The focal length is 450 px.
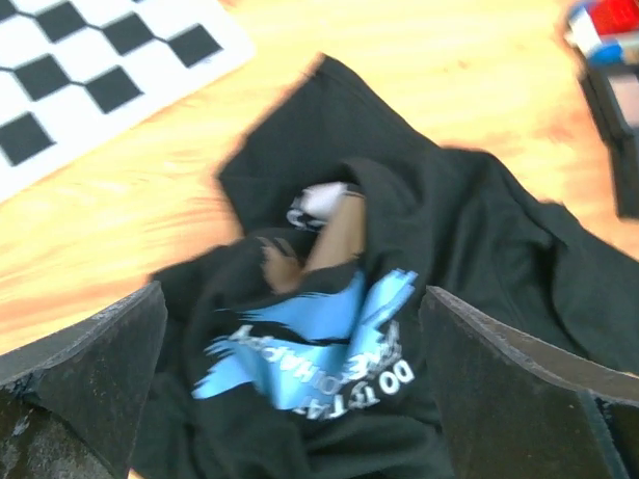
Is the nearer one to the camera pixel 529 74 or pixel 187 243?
pixel 187 243

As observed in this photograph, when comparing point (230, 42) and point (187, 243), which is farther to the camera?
point (230, 42)

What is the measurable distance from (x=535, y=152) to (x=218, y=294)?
0.299 m

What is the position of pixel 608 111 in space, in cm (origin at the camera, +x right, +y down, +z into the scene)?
(24.8, -11.0, 39.7)

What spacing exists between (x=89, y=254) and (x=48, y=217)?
4.0 cm

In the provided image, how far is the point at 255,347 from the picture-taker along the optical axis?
0.256 meters

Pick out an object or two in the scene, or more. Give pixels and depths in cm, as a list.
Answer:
- light-blue graphic (316, 333): 26.0 cm
- white tag (318, 203): 27.2 cm

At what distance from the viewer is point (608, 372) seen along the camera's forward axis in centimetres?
8.7

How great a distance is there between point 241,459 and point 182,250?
14.8 centimetres

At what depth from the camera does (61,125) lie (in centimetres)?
32.1

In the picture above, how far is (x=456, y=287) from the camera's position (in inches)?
12.05

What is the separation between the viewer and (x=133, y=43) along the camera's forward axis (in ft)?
1.149

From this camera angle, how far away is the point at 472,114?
0.388 m

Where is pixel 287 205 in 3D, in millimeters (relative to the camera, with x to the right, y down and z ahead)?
(-24, -25, 324)

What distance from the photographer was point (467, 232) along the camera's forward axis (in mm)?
302

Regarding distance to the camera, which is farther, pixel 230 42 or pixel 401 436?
pixel 230 42

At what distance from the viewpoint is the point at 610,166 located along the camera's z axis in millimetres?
397

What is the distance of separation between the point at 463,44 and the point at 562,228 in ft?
0.668
